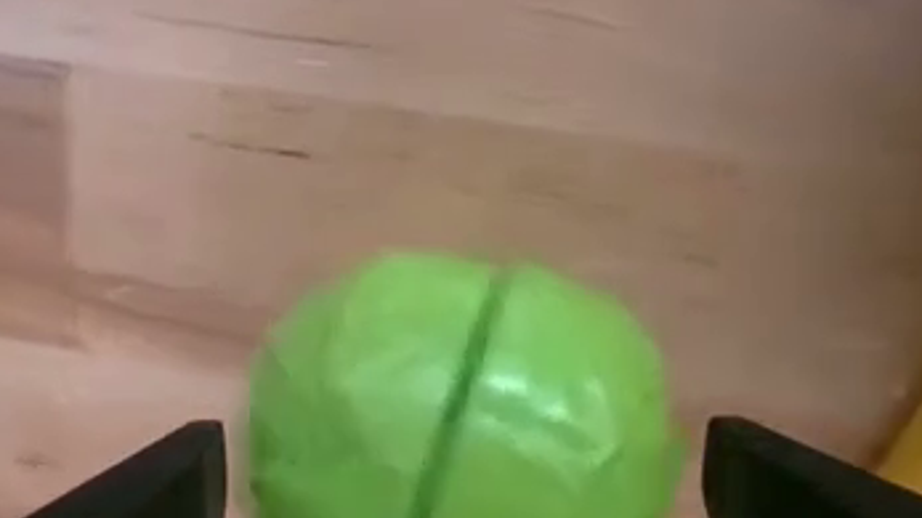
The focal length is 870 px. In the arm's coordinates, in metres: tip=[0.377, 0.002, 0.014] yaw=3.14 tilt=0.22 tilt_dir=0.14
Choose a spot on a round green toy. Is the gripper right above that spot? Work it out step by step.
Round green toy: pixel (455, 452)
Where the gripper would land: (479, 454)
Error right in the picture ≈ 0.000 m
Error up in the picture ≈ 0.012 m
Picture right, in the arm's axes = (cos(yaw), sin(yaw)) = (cos(3.14), sin(3.14)) = (-1.000, 0.002)
Picture up, in the arm's axes = (-sin(yaw), cos(yaw)) = (-0.002, -1.000)
Move = error right × picture right + error up × picture up = 0.000 × (-1.000, 0.002) + 0.012 × (-0.002, -1.000) = (0.000, -0.012) m
Goal = tip + move = (0.377, 0.002) + (0.000, -0.012) = (0.377, -0.010) m
Distance to move = √(0.000² + (-0.012)²) = 0.012 m
Lined up (within 0.02 m)? 0.012 < 0.02, so yes
